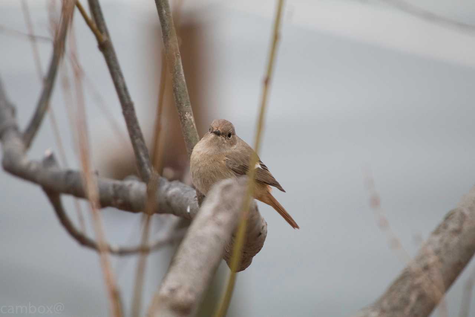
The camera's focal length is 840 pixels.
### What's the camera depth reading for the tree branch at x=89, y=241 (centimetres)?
79.2 cm

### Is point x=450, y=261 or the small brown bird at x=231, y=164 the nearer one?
Point x=450, y=261

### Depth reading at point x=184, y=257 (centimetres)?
41.6 cm

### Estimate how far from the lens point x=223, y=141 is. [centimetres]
81.9 cm

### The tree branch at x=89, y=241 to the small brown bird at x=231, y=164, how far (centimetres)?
15.2 cm

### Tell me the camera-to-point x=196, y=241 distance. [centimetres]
42.2 cm

